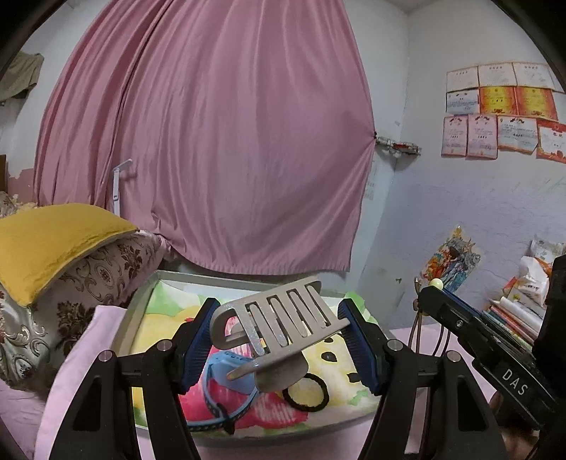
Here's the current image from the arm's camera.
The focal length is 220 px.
How far back from the spot at <222, 345> is the spot at <301, 270> along the optical axis?
=> By about 1.34 m.
Please give distance of the spot at <301, 270> from the spot at <422, 157>.
=> Approximately 1.12 m.
How much is the distance from the spot at <222, 345> to the spot at <271, 169>?
=> Just about 1.18 m.
Work out how far the spot at <271, 169> is from the camera's viewpoint.
=> Depth: 1.17 m.
Give the depth of the spot at <407, 154> relative to the camera.
=> Around 1.24 m.
Please determine how far apart the spot at <407, 154> and the spot at <268, 277> are.
=> They're about 1.32 m apart.
How far away does the spot at <349, 191> sit from the point where this was shot?
=> Approximately 1.32 m.
